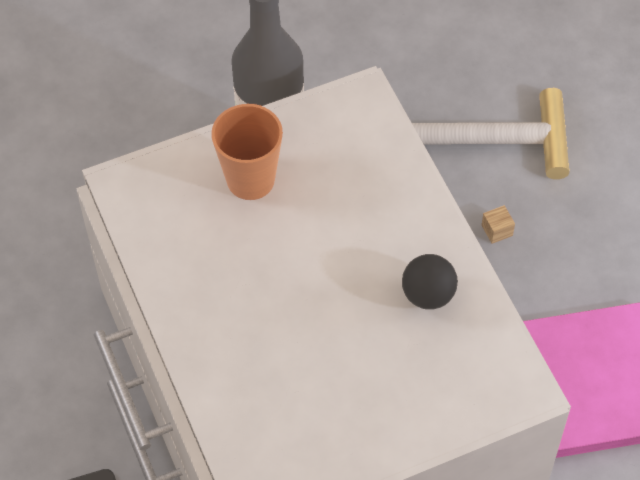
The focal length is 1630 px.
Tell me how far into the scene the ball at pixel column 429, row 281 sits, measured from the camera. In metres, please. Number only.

1.49

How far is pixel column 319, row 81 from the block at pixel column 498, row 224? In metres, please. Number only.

0.29

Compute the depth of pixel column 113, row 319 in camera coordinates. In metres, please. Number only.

1.78

